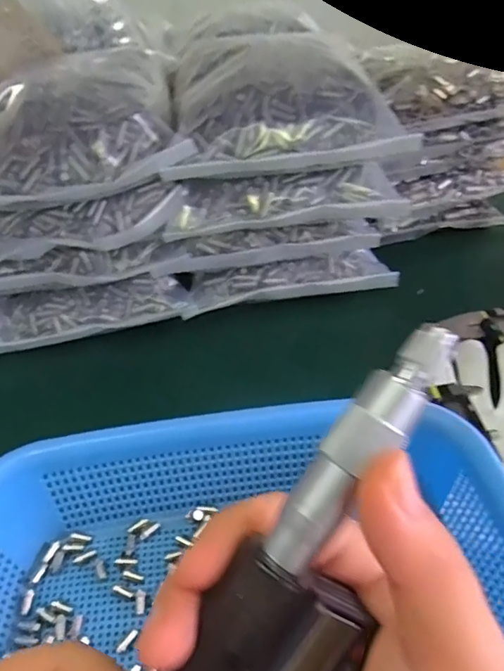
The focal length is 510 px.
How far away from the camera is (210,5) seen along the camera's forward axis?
65.4 cm

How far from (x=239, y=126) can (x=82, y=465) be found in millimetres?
263

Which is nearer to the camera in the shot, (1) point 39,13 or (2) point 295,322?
(1) point 39,13

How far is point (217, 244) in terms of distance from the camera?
44.1 centimetres

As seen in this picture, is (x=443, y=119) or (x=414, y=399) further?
(x=443, y=119)

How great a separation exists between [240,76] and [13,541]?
1.192ft

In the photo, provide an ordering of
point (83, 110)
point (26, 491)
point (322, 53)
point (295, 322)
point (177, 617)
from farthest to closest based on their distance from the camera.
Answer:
point (295, 322), point (322, 53), point (83, 110), point (26, 491), point (177, 617)

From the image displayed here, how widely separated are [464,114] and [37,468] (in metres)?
0.437

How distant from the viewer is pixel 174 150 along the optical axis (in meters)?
0.372

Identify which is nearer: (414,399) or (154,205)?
(414,399)

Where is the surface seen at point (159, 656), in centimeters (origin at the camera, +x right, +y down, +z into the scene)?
(-2.2, 7.7, 12.4)

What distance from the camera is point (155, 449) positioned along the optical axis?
0.298 meters

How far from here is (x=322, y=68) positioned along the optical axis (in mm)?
408

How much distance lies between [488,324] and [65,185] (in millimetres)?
346

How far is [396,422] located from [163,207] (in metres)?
0.326

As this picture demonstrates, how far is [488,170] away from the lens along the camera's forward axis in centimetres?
51.3

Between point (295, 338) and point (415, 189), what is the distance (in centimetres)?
20.1

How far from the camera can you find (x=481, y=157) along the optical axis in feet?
1.612

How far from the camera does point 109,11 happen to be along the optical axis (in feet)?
1.549

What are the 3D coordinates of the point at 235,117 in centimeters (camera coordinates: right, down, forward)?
(-1.3, -16.5, 38.8)

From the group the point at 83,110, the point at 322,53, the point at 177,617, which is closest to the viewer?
the point at 177,617

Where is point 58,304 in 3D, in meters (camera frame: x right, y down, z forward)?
(-0.173, -0.027, 0.461)

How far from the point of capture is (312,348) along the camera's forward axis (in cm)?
59.1
